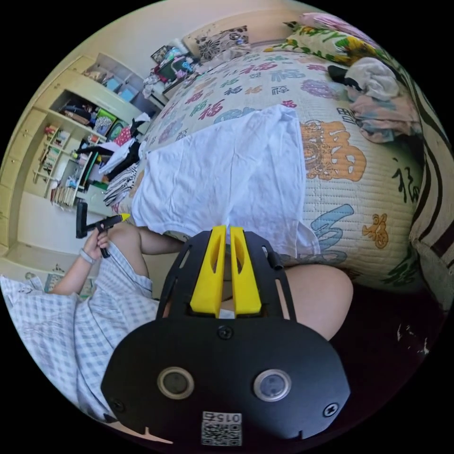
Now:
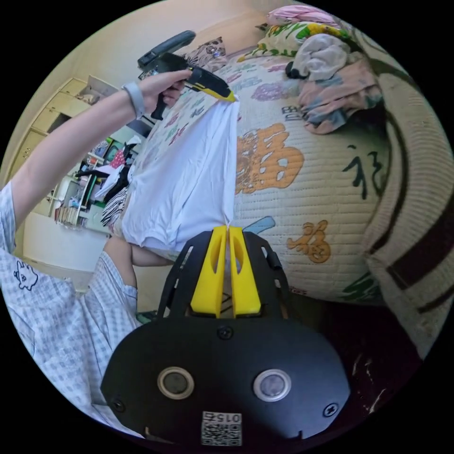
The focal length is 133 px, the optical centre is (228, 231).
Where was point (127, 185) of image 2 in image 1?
[137, 161]
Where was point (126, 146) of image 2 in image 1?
[134, 123]
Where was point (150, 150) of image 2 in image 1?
[168, 125]
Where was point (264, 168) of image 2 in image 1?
[335, 159]
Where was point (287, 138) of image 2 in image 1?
[349, 138]
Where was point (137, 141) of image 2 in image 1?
[145, 119]
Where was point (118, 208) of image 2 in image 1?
[127, 186]
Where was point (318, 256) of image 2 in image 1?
[381, 242]
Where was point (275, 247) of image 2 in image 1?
[352, 233]
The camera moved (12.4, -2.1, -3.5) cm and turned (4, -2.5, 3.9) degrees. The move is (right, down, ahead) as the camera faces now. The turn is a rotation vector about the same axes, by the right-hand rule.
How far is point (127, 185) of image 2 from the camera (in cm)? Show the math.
Same point in image 1: (137, 161)
Lens distortion: too large to triangulate
Depth ≈ 64.6 cm
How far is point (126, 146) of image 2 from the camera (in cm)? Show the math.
Same point in image 1: (134, 123)
Lens distortion: too large to triangulate
Depth ≈ 92.7 cm
